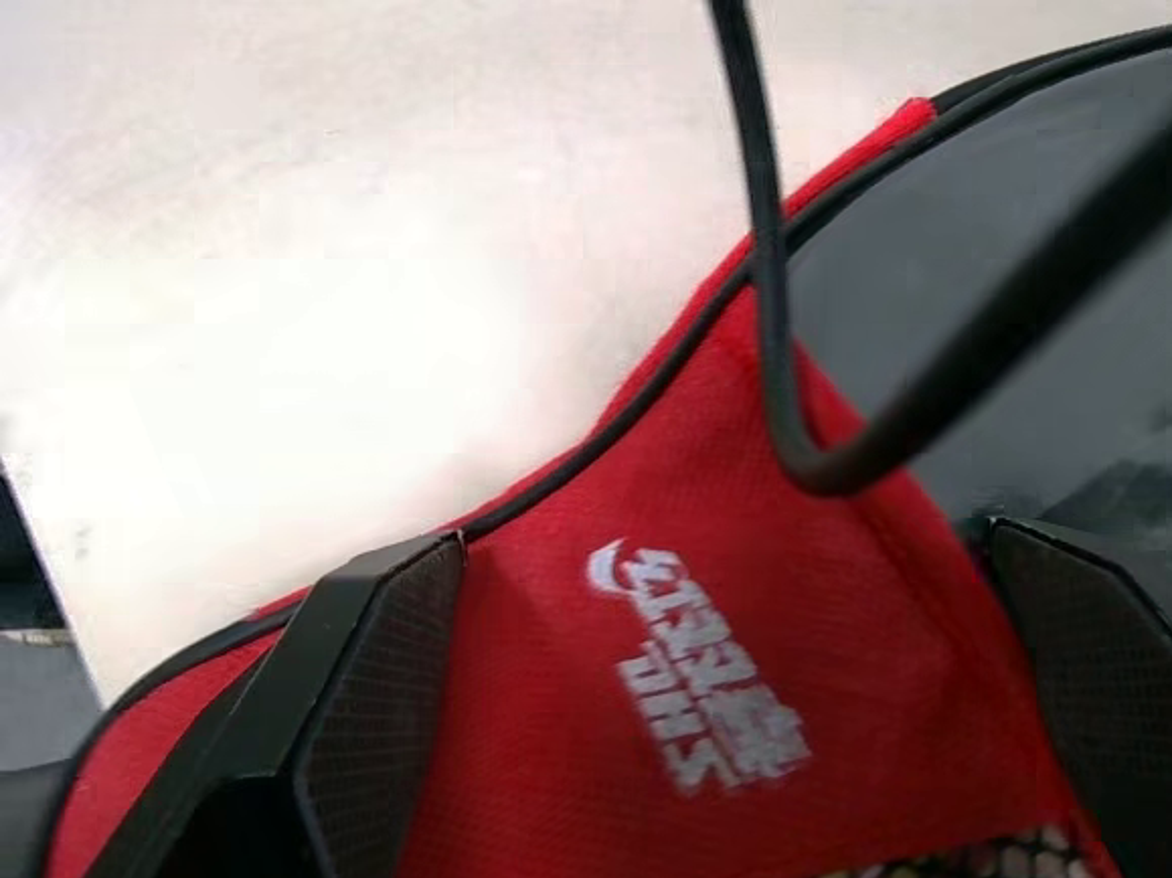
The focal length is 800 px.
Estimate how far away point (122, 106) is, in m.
0.155
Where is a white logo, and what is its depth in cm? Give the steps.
Location: (717, 723)
Opposite edges: (636, 554), (754, 782)
Size in pixels = √((754 − 636)² + (782 − 554)²) = 257 px
Actual size ≈ 3.0 cm
Depth = focal length × actual size / size in pixels = 800 × 3.0 / 257 = 9.3 cm
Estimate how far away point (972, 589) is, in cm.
9.3
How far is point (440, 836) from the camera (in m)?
0.088
